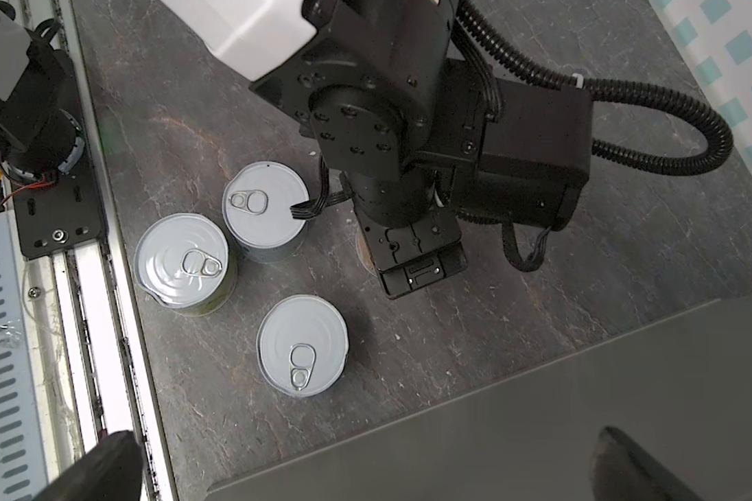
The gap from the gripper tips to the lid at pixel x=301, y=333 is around 29.4cm.
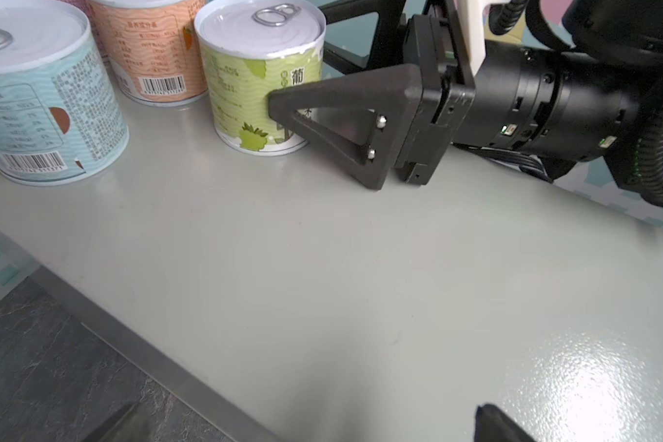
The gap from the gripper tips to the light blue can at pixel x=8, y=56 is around 19.7cm.
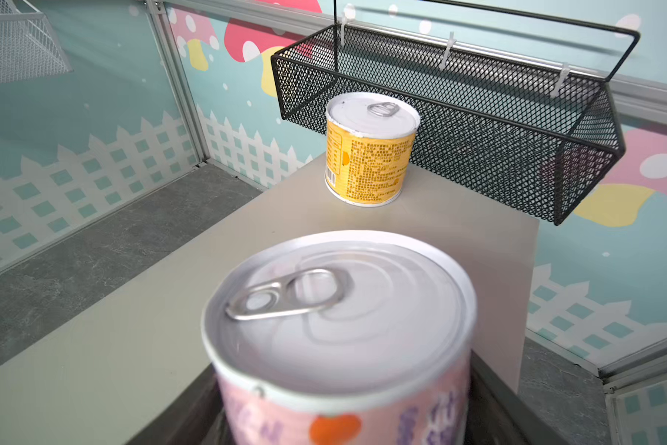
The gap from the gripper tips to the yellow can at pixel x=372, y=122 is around 15.1cm.
